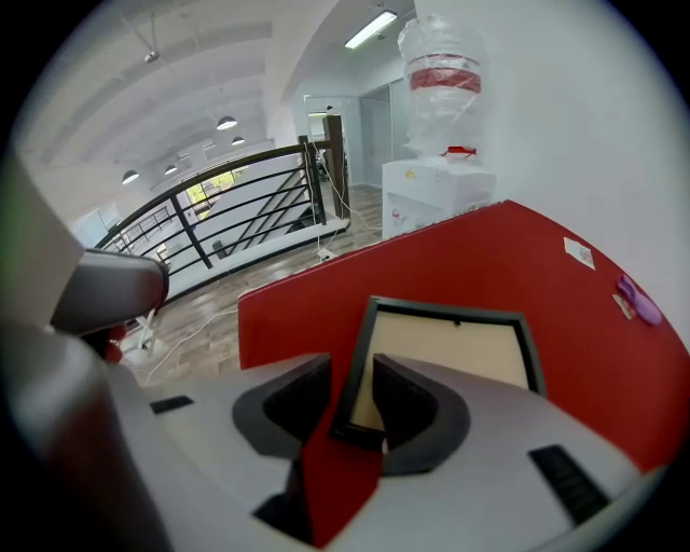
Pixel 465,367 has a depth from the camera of 10.8 cm.
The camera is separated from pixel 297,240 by 180.6 cm.
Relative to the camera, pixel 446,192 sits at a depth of 34.4 cm.
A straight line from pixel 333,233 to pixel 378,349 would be 189.8 cm long.
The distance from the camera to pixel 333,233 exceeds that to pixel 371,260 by 171.3 cm.
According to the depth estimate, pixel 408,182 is 43.9 cm from the camera.
